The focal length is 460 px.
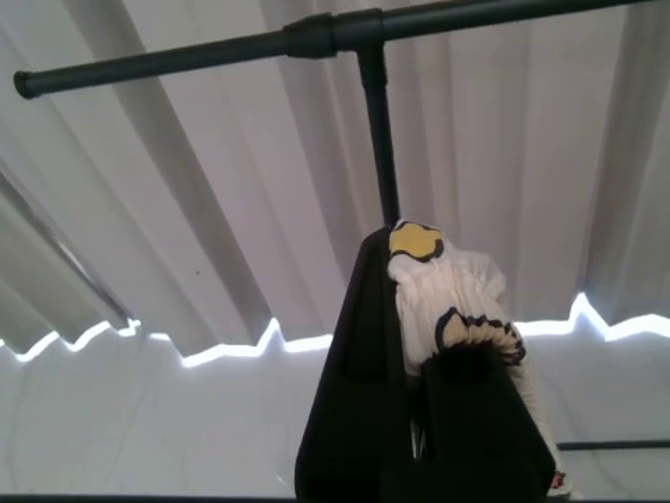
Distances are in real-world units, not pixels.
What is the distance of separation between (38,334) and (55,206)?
0.810 metres

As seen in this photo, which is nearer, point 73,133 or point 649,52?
point 649,52

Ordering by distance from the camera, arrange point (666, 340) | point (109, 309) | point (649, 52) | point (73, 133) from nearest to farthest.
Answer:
1. point (649, 52)
2. point (73, 133)
3. point (666, 340)
4. point (109, 309)

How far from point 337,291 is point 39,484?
1.041m

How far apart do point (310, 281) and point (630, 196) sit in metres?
0.808

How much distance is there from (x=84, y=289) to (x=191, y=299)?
0.427 metres

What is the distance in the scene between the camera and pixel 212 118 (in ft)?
3.014

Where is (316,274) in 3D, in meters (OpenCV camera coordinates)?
(-0.048, 0.062, 1.227)

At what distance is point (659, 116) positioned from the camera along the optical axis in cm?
86.1

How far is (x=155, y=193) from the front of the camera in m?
1.063

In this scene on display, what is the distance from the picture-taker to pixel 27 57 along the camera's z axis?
0.844 m

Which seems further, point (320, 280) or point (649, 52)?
point (320, 280)

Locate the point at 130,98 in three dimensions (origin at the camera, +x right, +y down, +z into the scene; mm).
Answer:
(-402, -302, 913)

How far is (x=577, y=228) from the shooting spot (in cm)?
107.9

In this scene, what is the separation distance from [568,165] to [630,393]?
0.671 m

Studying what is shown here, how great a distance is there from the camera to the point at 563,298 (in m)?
1.256

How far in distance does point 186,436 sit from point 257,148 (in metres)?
0.905

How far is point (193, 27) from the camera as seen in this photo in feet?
2.574

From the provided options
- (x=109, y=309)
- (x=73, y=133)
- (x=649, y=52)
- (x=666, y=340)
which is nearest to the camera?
(x=649, y=52)

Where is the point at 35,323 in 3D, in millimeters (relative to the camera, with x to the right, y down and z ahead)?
(-1053, 254, 1641)

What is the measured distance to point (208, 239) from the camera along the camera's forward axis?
1.192 meters

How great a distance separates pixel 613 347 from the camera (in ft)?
4.145

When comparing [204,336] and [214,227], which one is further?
[204,336]
